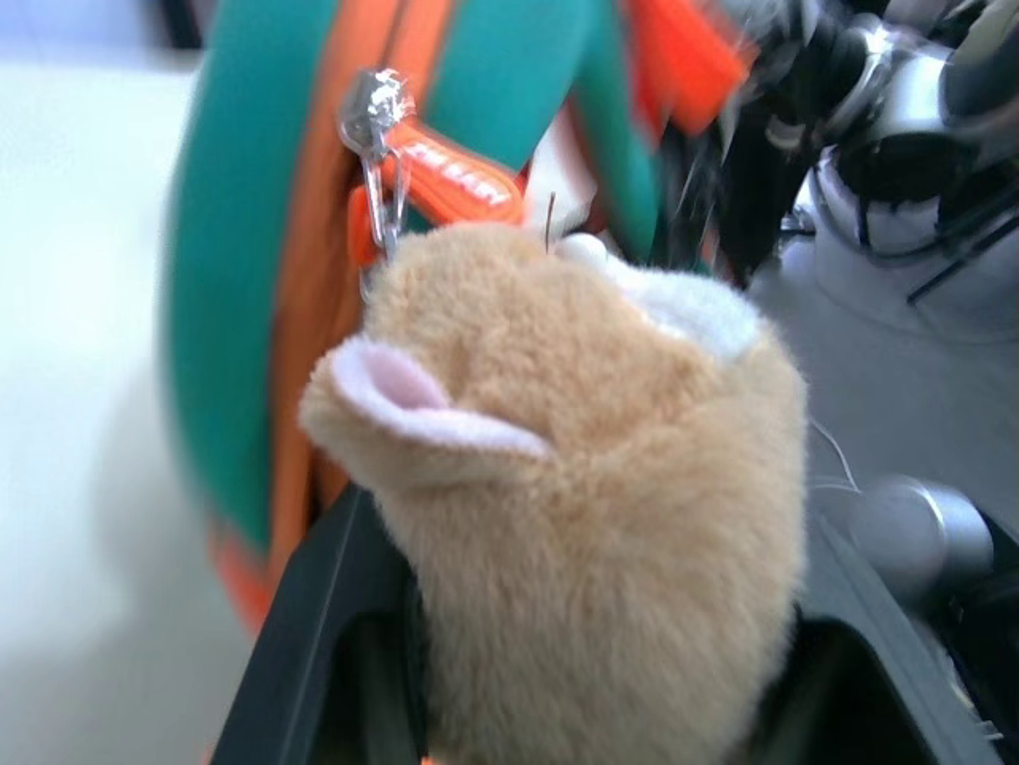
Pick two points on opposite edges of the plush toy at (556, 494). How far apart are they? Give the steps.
Actual span ≈ 4.3 cm
Edge pixels: (374, 494), (803, 494)
Span in the image = 803 - 374 = 429 px
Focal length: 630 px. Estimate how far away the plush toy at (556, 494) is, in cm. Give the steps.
Depth = focal length * actual span / span in the image = 630 * 4.3 / 429 = 6.3 cm
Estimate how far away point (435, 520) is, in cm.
6.1
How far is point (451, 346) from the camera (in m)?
0.065
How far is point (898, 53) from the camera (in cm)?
31.9
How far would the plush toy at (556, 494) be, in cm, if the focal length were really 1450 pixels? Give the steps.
Depth = focal length * actual span / span in the image = 1450 * 4.3 / 429 = 14.5 cm
